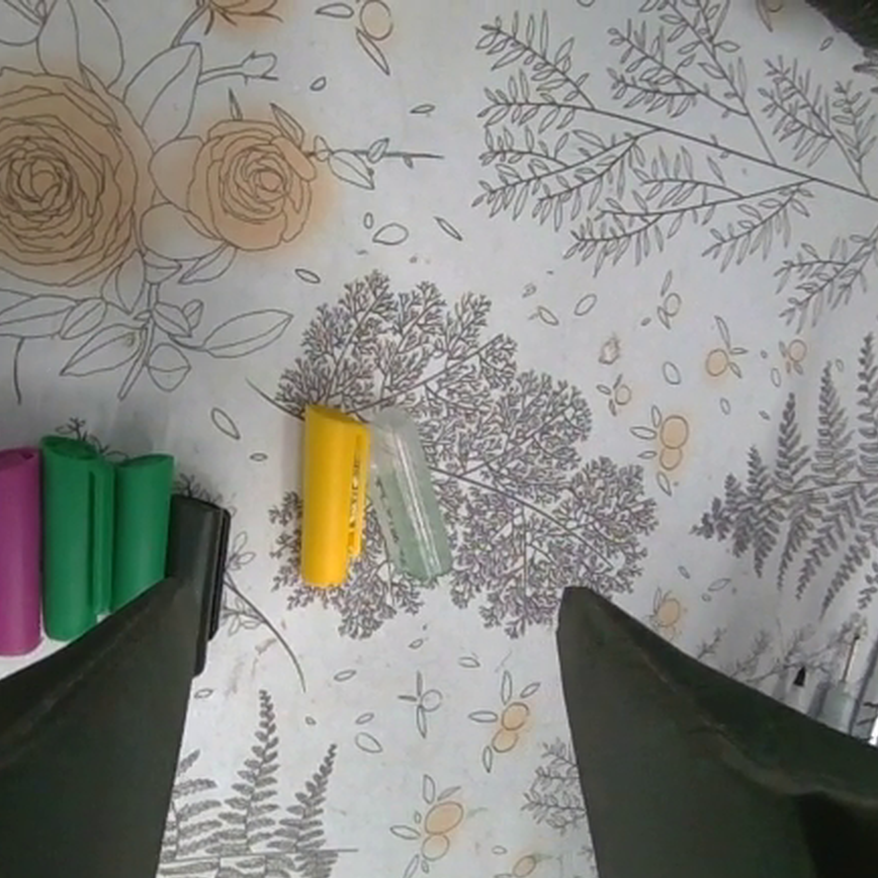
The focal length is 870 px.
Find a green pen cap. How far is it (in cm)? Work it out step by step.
Position in the image: (77, 470)
Edge pixels: (42, 539), (111, 538)
Size in pixels = √((111 - 42)² + (539 - 538)²) = 69 px
Physical size ≈ 1.3 cm
Distance from the camera = focal length · physical size / size in pixels = 870 · 1.3 / 69 = 16.4 cm
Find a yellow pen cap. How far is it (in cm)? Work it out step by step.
Position in the image: (334, 440)
Edge pixels: (331, 586), (337, 412)
Size in pixels = √((337 - 331)² + (586 - 412)²) = 174 px
Physical size ≈ 4.1 cm
Distance from the camera = focal length · physical size / size in pixels = 870 · 4.1 / 174 = 20.5 cm
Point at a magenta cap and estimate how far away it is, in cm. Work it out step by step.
Position in the image: (1, 484)
Edge pixels: (0, 452), (5, 654)
Size in pixels = √((5 - 0)² + (654 - 452)²) = 202 px
Physical size ≈ 4.1 cm
Distance from the camera = focal length · physical size / size in pixels = 870 · 4.1 / 202 = 17.7 cm
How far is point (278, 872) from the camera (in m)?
0.235
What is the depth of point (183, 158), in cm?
17.3
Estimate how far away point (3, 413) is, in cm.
17.1
